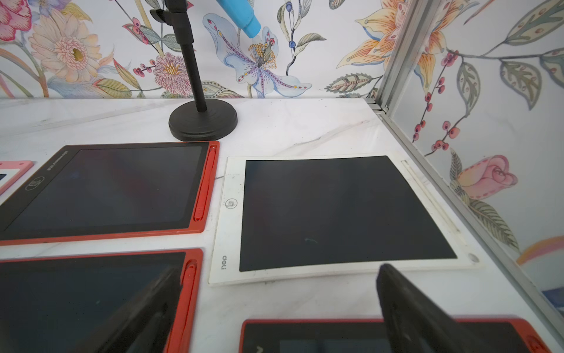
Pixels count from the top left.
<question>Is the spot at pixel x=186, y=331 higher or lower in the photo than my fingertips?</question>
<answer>lower</answer>
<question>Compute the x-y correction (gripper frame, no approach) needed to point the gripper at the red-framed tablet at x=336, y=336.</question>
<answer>right: 4.4 centimetres, down: 8.0 centimetres</answer>
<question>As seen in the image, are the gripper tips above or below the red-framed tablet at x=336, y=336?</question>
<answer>above</answer>
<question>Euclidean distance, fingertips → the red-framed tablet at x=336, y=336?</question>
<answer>9.3 centimetres</answer>
